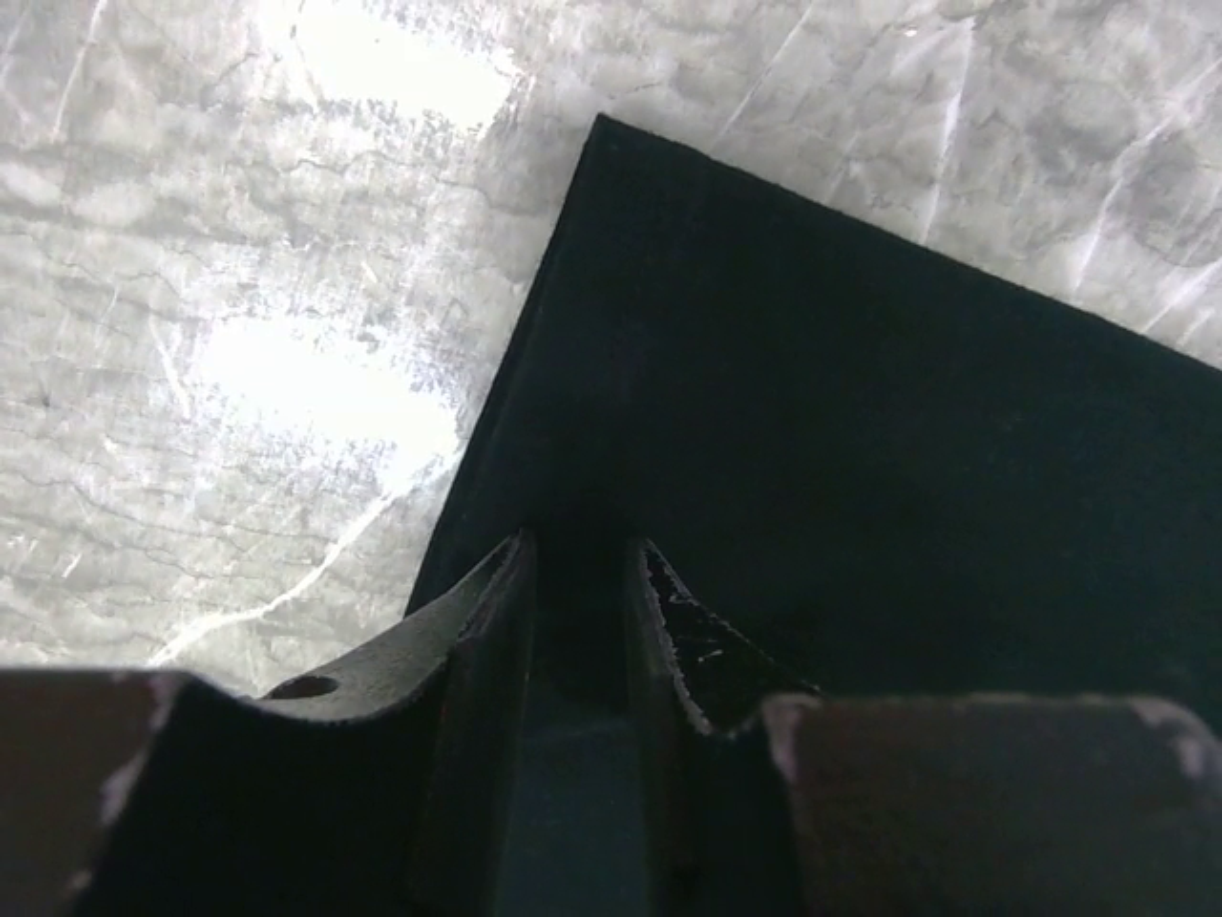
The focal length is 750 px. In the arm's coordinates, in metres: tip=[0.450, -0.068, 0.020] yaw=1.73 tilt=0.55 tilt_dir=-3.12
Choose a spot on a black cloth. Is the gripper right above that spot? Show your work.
Black cloth: pixel (860, 421)
Where the gripper would land: (577, 537)
Error right in the image ~ 0.056 m
Error up in the image ~ 0.025 m
Image right, in the arm's axes = (cos(yaw), sin(yaw)) = (cos(1.73), sin(1.73)) = (-0.159, 0.987)
Image up, in the arm's axes = (-sin(yaw), cos(yaw)) = (-0.987, -0.159)
Move = error right * image right + error up * image up = 0.056 * (-0.159, 0.987) + 0.025 * (-0.987, -0.159) = (-0.034, 0.051) m
New position = tip + move = (0.450, -0.068) + (-0.034, 0.051) = (0.416, -0.017) m
Length of the move = sqrt((-0.034)**2 + 0.051**2) = 0.061 m
Lined up (within 0.02 m)? 0.061 >= 0.02, so no
